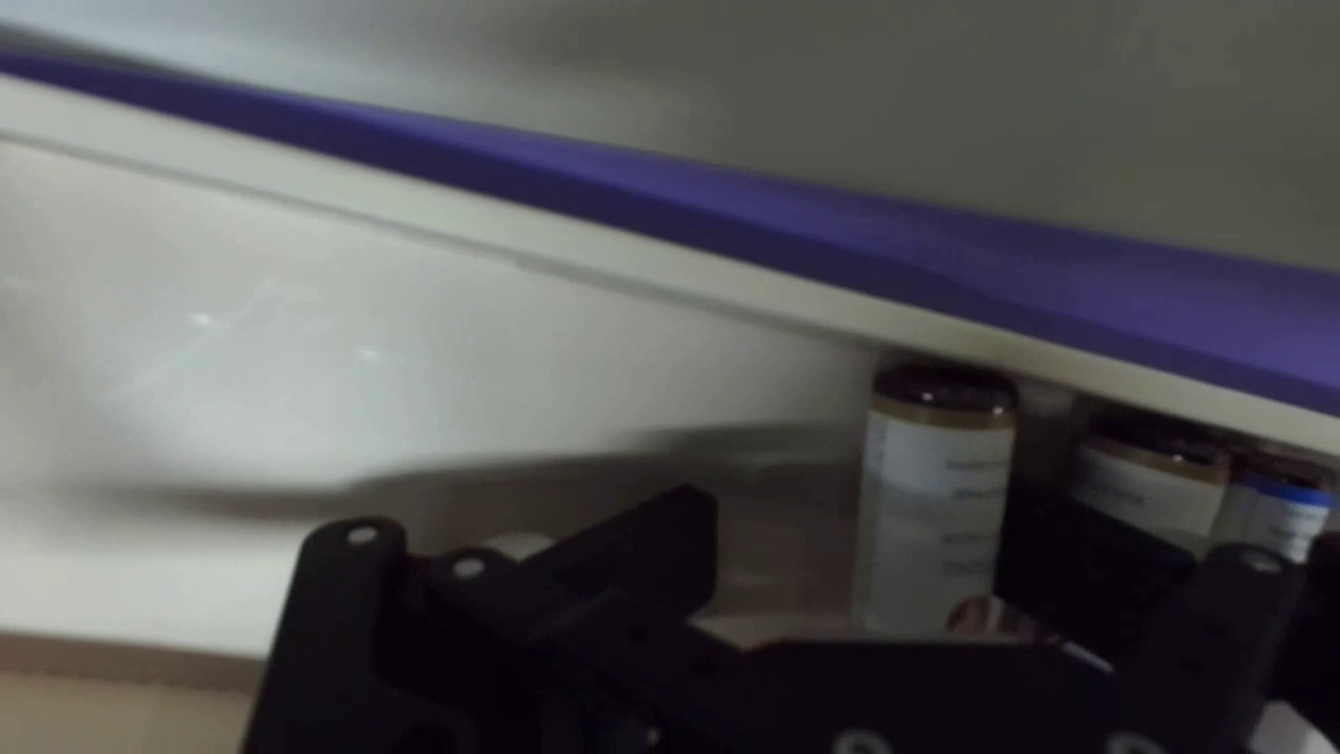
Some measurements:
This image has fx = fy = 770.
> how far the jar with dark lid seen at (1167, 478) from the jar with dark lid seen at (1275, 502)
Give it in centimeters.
Approx. 2.7 cm
